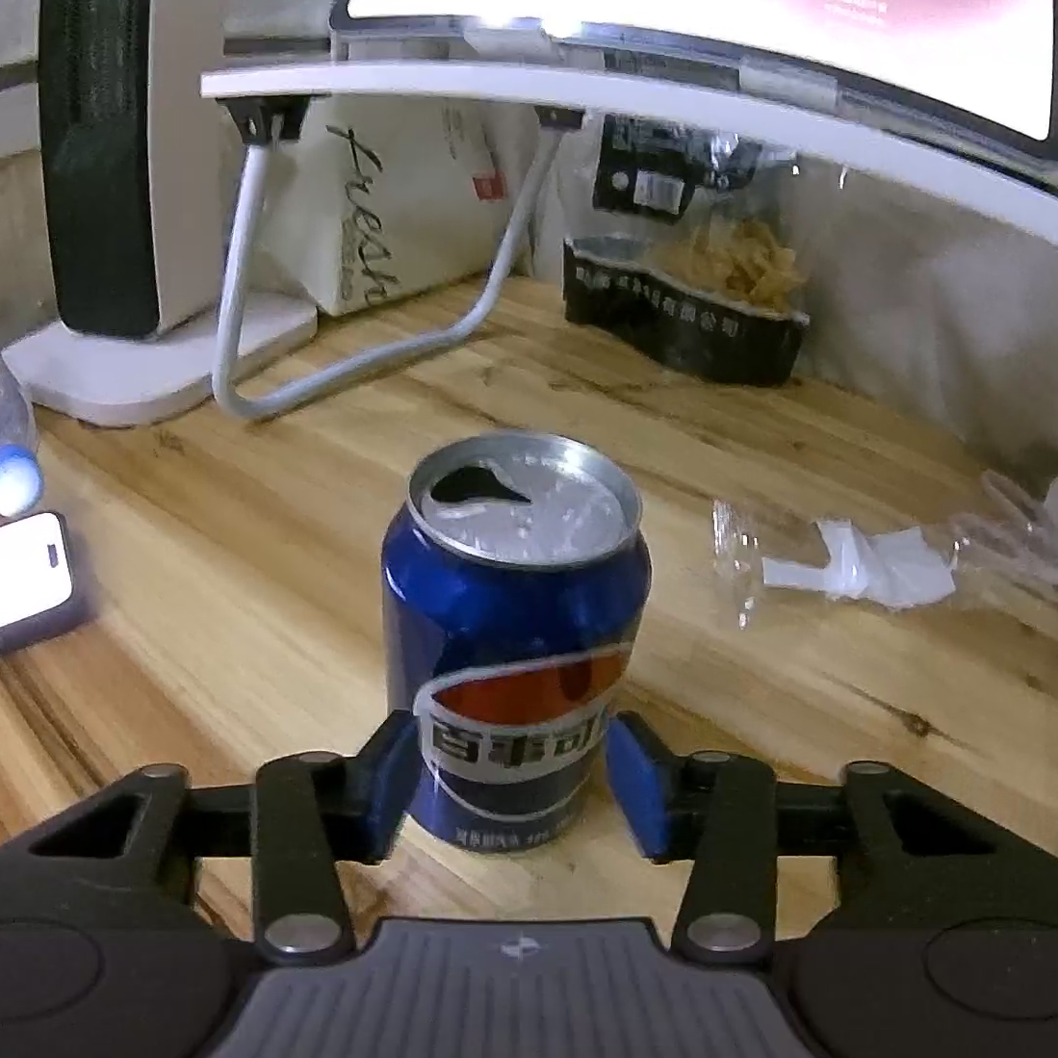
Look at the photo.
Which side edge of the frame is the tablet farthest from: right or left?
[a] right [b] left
b
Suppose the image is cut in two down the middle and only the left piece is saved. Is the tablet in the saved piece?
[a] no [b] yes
a
